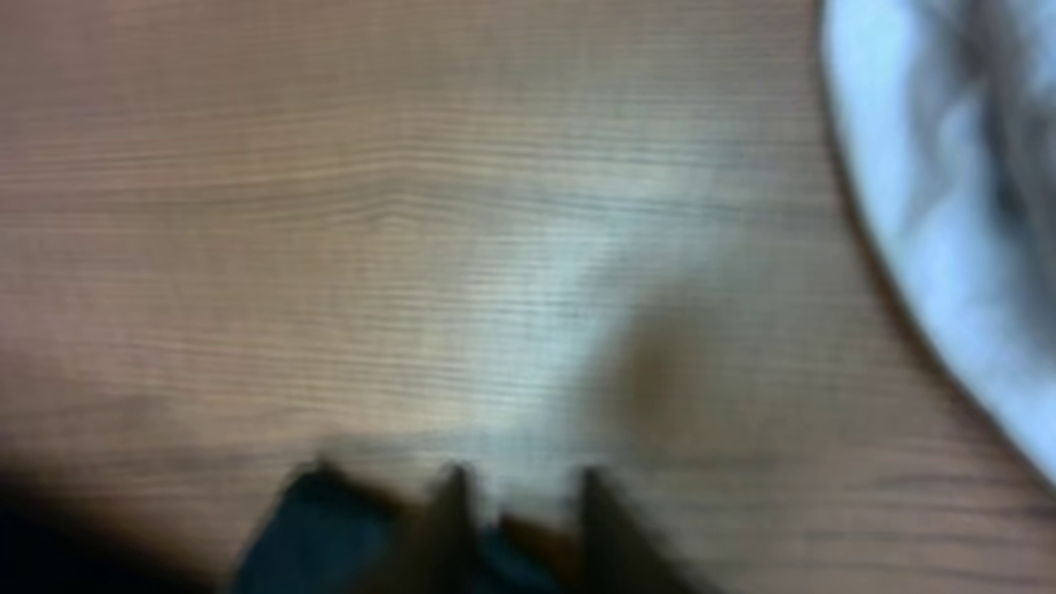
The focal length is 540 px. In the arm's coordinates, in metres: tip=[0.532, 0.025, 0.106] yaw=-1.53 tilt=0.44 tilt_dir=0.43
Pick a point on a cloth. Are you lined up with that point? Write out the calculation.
Cloth: at (941, 65)
Going straight down, the gripper lands at: (576, 381)
Error right in the picture ≈ 0.107 m
Error up in the picture ≈ 0.100 m
Picture right, in the arm's axes = (cos(yaw), sin(yaw)) = (cos(-1.53), sin(-1.53)) = (0.041, -0.999)
Picture up, in the arm's axes = (-sin(yaw), cos(yaw)) = (0.999, 0.041)
Move = error right * picture right + error up * picture up = 0.107 * (0.041, -0.999) + 0.100 * (0.999, 0.041) = (0.104, -0.103) m
New position = tip + move = (0.532, 0.025) + (0.104, -0.103) = (0.636, -0.078) m
Length of the move = sqrt(0.104^2 + (-0.103)^2) = 0.146 m
Lined up (within 0.02 m)? 0.146 >= 0.02, so no
